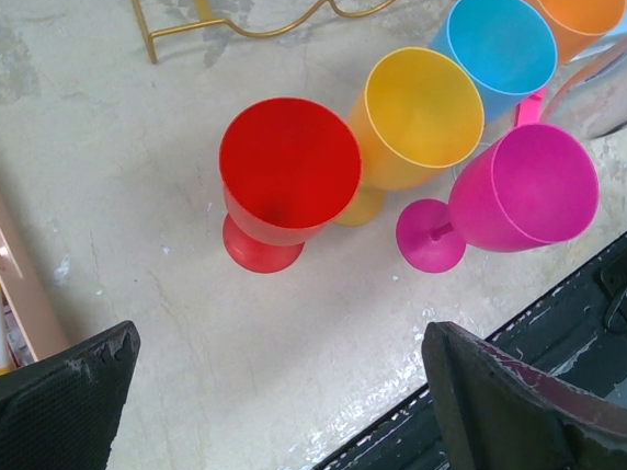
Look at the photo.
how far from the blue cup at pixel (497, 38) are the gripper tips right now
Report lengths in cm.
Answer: It measures 32.2cm.
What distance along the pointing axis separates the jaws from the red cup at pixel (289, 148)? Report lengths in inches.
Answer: 7.3in more.
